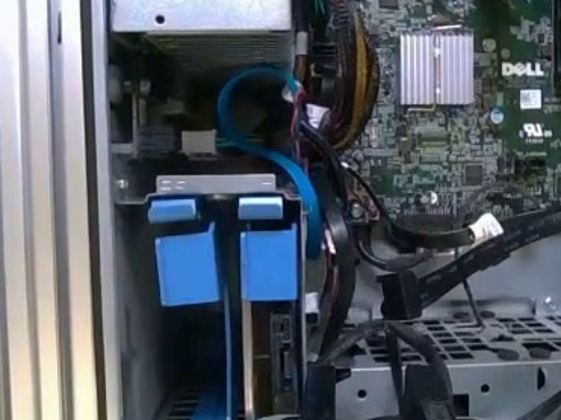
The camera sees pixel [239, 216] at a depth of 0.220 metres.
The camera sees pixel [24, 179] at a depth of 0.381 metres.
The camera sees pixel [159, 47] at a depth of 0.236 metres.
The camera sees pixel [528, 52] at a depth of 0.349 metres.
